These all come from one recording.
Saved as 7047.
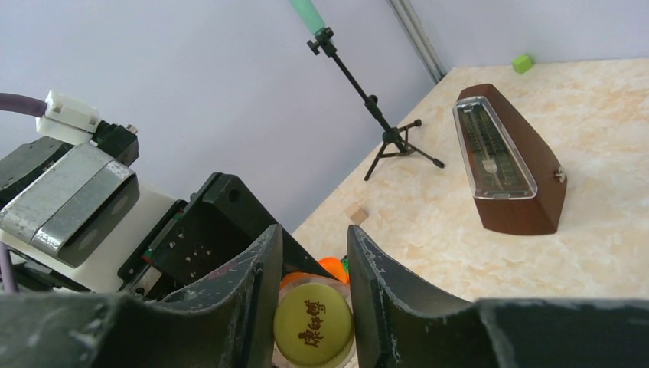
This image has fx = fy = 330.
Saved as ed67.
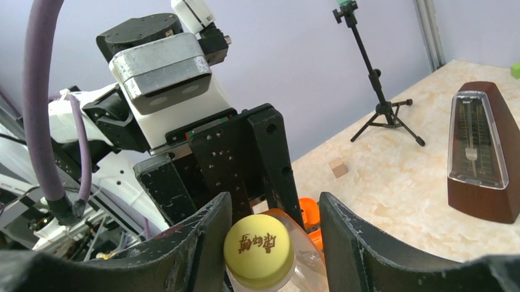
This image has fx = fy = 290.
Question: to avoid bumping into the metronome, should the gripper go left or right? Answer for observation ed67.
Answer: left

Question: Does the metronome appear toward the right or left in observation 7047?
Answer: right

